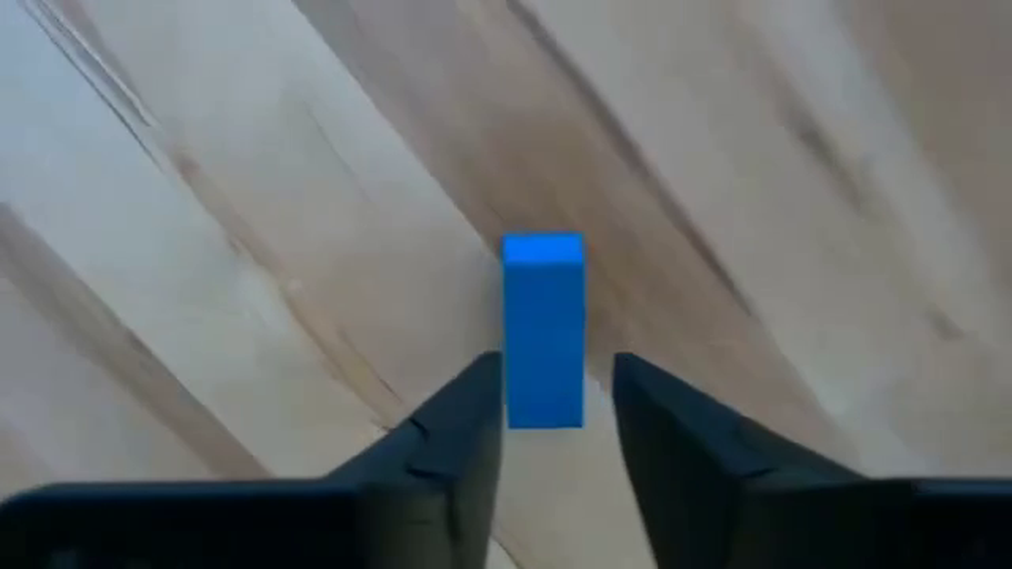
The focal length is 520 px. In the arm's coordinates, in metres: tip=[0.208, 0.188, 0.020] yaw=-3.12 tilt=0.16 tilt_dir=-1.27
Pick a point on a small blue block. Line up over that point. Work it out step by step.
Small blue block: at (541, 323)
Spot straight below the gripper: (566, 372)
Gap right in the image ≈ -0.005 m
Gap up in the image ≈ 0.011 m
Image right, in the arm's axes = (cos(yaw), sin(yaw)) = (cos(-3.12), sin(-3.12)) = (-1.000, -0.022)
Image up, in the arm's axes = (-sin(yaw), cos(yaw)) = (0.022, -1.000)
Move = gap right × image right + gap up × image up = -0.005 × (-1.000, -0.022) + 0.011 × (0.022, -1.000) = (0.005, -0.011) m
Target = tip + move = (0.208, 0.188) + (0.005, -0.011) = (0.213, 0.177) m
Distance to move = √(0.005² + (-0.011)²) = 0.012 m
Lined up to begin with (within 0.02 m)? 0.012 < 0.02, so yes
